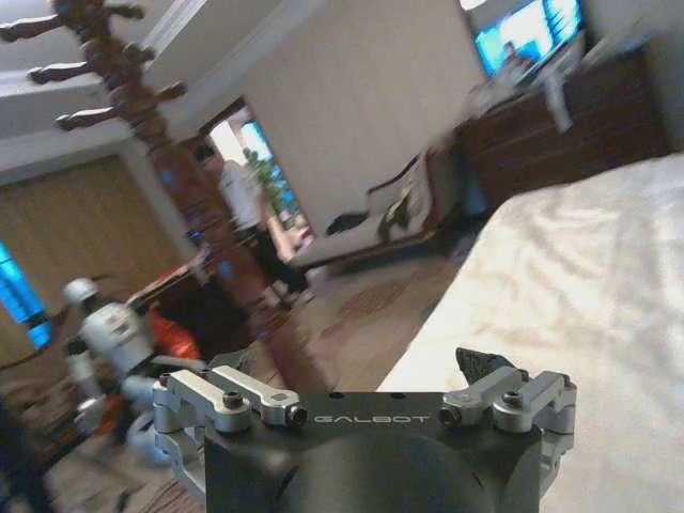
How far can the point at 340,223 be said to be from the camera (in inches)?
173.54

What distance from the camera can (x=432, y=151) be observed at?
9.739 ft

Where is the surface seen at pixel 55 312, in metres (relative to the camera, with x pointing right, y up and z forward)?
(-2.789, -0.510, 4.110)

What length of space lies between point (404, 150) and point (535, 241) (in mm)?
2824

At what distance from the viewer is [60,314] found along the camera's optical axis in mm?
3997

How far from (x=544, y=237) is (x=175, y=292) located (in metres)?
2.65

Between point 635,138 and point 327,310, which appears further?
point 327,310

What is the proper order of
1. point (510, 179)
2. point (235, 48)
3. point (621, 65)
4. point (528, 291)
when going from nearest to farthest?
point (528, 291) < point (621, 65) < point (510, 179) < point (235, 48)

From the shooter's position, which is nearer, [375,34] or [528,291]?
[528,291]

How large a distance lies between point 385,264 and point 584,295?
3.08 meters

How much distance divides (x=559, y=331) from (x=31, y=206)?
193.30 inches

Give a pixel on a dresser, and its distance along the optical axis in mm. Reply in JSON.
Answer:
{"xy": [526, 143], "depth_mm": 2831}

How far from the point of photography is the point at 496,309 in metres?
0.94

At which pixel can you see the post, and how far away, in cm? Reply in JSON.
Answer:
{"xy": [182, 182], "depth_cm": 83.3}

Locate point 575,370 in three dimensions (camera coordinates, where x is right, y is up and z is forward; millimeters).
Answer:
(367, -168, 638)

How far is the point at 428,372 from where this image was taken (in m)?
0.83

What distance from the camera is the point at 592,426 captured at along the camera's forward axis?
1.804 ft

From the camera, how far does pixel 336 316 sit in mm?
3248

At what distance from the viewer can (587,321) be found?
0.74 meters
